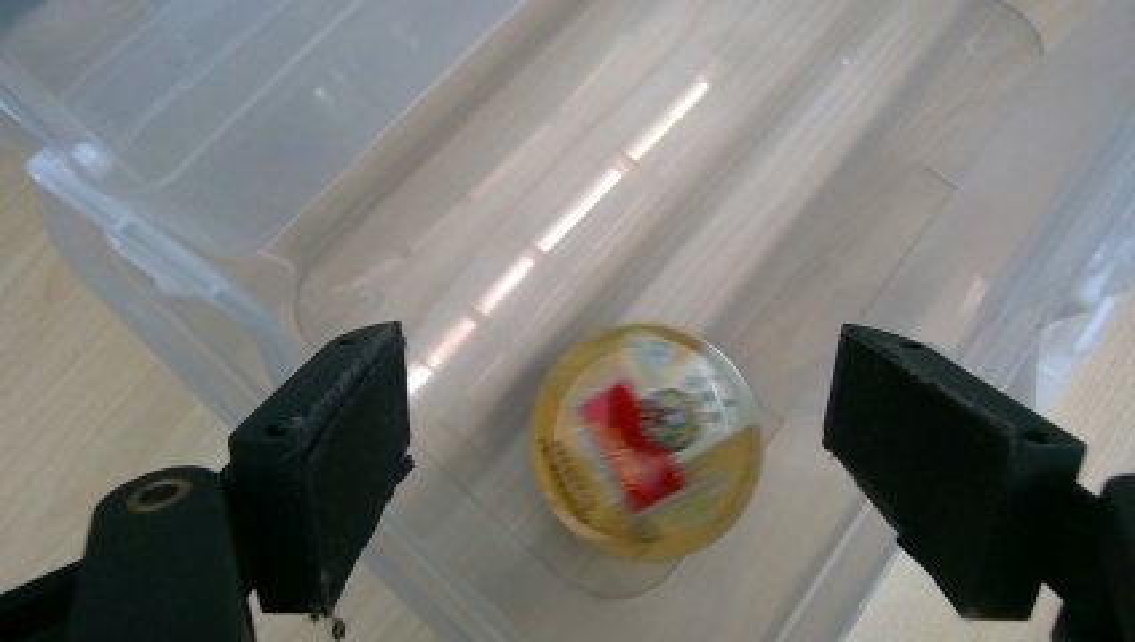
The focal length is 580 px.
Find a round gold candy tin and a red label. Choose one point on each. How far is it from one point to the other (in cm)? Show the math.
Round gold candy tin: pixel (643, 421), depth ~ 18.1 cm
Red label: pixel (643, 469), depth ~ 17.7 cm
Gap in the image plane ~ 1.4 cm
Depth gap = 18.1 - 17.7 = 0.4 cm
Distance = sqrt(gap in the image plane**2 + depth gap**2) = sqrt(1.4**2 + 0.4**2) = 1.5 cm
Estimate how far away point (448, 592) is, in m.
0.195
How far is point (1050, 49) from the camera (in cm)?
25.0
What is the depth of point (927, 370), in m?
0.080
